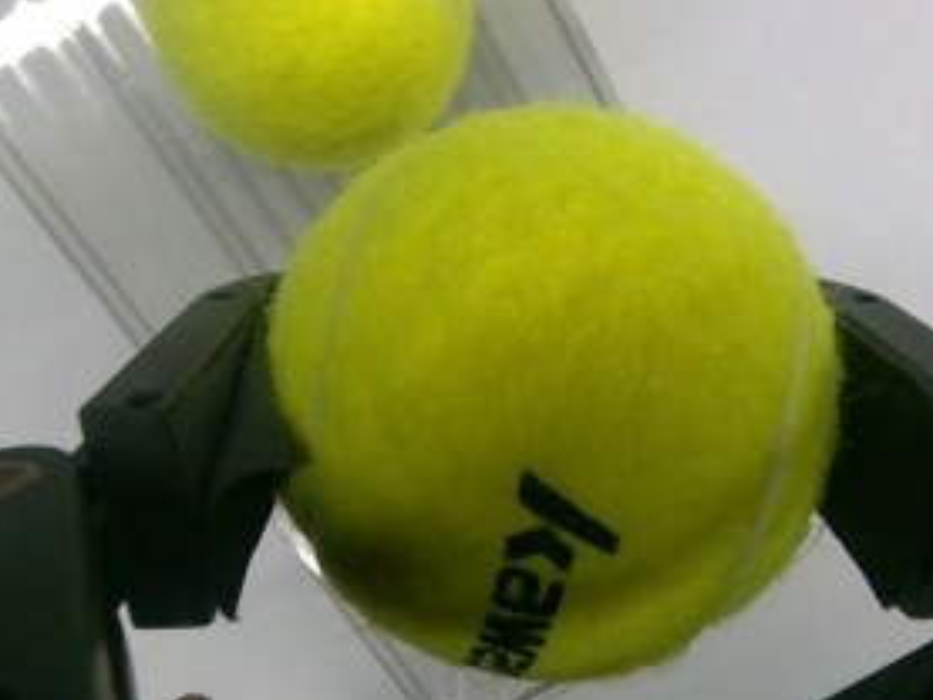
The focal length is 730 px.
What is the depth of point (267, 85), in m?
0.135
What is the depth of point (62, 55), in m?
0.187
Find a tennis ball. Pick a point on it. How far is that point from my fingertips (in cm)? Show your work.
Where the fingertips would meet: at (531, 339), depth ≈ 10.8 cm
Tennis ball: at (311, 55), depth ≈ 13.2 cm
Ahead = object depth - fingertip depth = 13.2 - 10.8 = 2.4 cm
Right of the fingertips ≈ -3.9 cm
Down from the fingertips ≈ -5.3 cm
Total distance = √(ahead² + right² + down²) = √(2.4² + (-3.9)² + (-5.3)²) = 7.0 cm
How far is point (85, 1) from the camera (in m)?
0.184
